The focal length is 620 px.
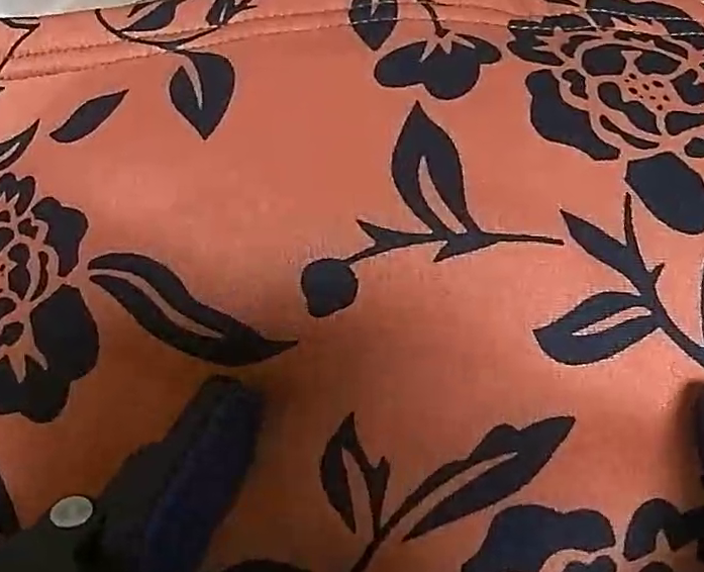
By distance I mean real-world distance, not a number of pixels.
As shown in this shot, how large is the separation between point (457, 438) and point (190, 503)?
0.146ft

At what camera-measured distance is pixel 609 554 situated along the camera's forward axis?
0.288 ft

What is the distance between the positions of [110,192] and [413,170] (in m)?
0.072

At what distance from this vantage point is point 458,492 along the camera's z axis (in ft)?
0.316

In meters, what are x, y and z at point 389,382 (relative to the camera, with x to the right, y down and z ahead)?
(0.006, 0.017, 0.106)

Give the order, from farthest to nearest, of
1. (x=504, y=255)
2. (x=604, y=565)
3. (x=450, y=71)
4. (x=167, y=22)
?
(x=167, y=22) > (x=450, y=71) > (x=504, y=255) > (x=604, y=565)

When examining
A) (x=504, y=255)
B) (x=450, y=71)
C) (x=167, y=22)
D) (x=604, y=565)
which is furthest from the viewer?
(x=167, y=22)

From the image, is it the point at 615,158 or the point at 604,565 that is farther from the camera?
the point at 615,158

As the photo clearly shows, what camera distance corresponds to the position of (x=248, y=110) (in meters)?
0.141

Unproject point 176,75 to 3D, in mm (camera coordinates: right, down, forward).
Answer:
(-48, -53, 152)

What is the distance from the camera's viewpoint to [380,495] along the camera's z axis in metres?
0.099

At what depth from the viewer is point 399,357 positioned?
10.8 cm

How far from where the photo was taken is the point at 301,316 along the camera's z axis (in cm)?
11.5

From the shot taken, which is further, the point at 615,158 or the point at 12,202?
the point at 12,202

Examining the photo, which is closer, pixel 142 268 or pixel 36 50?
pixel 142 268

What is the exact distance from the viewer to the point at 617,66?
130 mm

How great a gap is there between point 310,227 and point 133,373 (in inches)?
1.80

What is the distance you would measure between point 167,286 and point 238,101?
0.049 m

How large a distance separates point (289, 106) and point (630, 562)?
117 mm

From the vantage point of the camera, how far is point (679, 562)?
85mm

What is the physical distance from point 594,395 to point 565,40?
0.088 metres

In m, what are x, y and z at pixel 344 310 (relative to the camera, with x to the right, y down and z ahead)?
(-0.001, 0.005, 0.114)

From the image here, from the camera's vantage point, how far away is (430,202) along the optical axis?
120 millimetres
